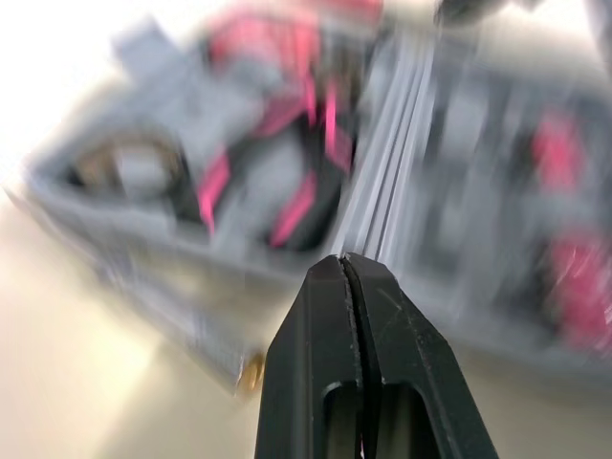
Compute the depth of pixel (257, 56) in camera coordinates. Round it.
=> Around 20 cm.
When you look at this photo, can you tell me which of the two, pixel (539, 296) or pixel (500, 189), is positioned farther away from the camera that took it?
=> Pixel (500, 189).
Is the distance from the camera to pixel (137, 260) smaller than the distance from the camera to pixel (119, 119)? Reply YES or NO.
=> YES.
Along the viewing direction, how far away is pixel (134, 229)? Round it.
=> Around 13 cm.
How far are pixel (134, 229) and pixel (119, 119) from each other? Round it.
=> Around 6 cm.
